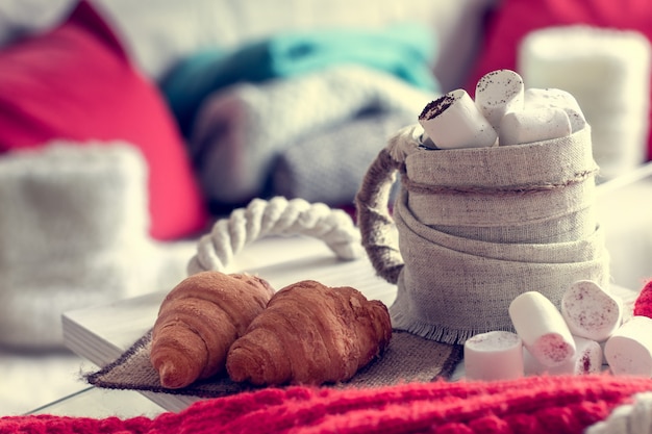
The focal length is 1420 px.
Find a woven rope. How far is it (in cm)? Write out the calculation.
Pixel: (275, 224)
Opposite edges: (198, 243), (352, 222)
Size in the image = sqrt((352 - 198)^2 + (243 - 222)^2) = 155 px
Physical size ≈ 9.5 cm
Distance from the camera = focal length * physical size / size in the image = 1420 * 9.5 / 155 = 87.0 cm
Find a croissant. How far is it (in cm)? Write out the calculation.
Pixel: (309, 336)
Opposite edges: (226, 361), (389, 315)
Size in the image = sqrt((389 - 226)^2 + (361 - 315)^2) = 169 px
Physical size ≈ 8.2 cm
Distance from the camera = focal length * physical size / size in the image = 1420 * 8.2 / 169 = 68.9 cm
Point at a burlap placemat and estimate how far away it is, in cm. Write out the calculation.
Pixel: (376, 374)
Opposite edges: (85, 377), (460, 358)
Size in the image = sqrt((460 - 85)^2 + (377 - 358)^2) = 375 px
Physical size ≈ 19.2 cm
Distance from the camera = focal length * physical size / size in the image = 1420 * 19.2 / 375 = 72.7 cm
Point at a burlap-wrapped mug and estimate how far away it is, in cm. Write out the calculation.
Pixel: (479, 229)
Opposite edges: (367, 250), (594, 208)
Size in the image = sqrt((594 - 367)^2 + (250 - 208)^2) = 231 px
Physical size ≈ 11.9 cm
Distance from the camera = focal length * physical size / size in the image = 1420 * 11.9 / 231 = 73.2 cm
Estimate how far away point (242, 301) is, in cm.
71.6
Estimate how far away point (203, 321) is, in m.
0.70
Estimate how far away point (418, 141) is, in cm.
75.3
